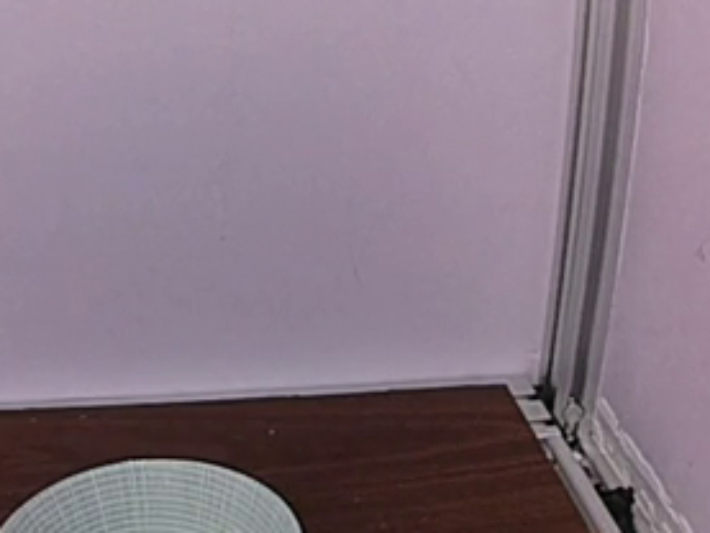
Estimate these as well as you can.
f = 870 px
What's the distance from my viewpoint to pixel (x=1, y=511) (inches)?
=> 15.0
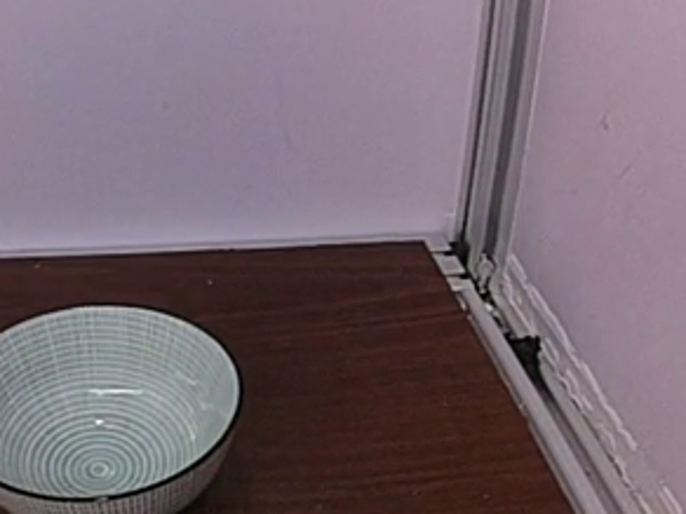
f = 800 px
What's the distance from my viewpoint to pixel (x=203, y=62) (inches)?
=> 18.3
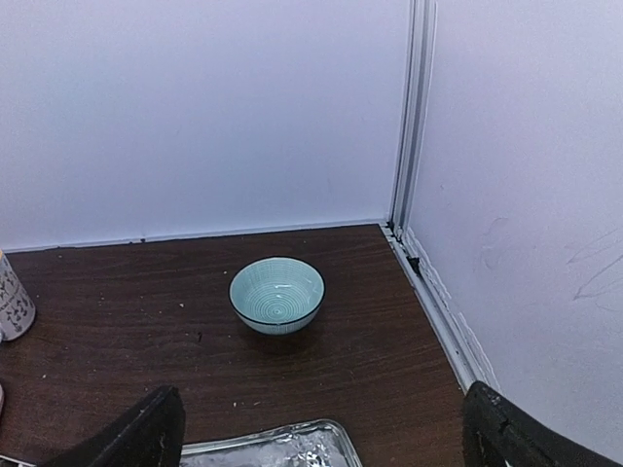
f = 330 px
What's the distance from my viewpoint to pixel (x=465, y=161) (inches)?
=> 16.1
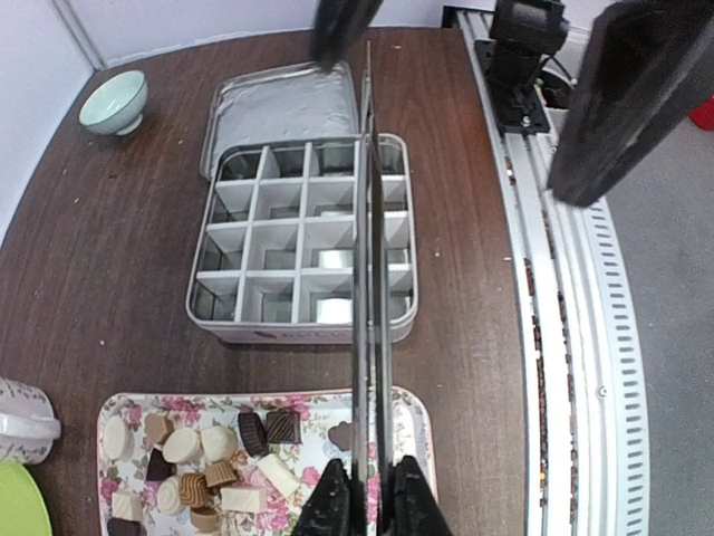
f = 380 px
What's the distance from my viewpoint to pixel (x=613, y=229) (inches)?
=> 13.6
